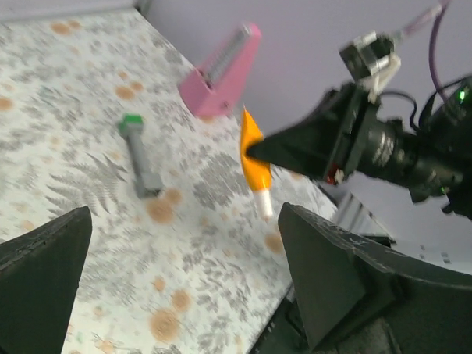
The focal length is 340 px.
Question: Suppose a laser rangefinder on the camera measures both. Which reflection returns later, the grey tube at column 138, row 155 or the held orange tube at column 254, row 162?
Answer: The grey tube

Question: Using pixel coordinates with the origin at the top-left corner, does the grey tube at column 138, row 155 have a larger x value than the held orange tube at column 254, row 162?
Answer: No

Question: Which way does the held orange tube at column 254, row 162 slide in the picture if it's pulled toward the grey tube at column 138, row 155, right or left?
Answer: Left

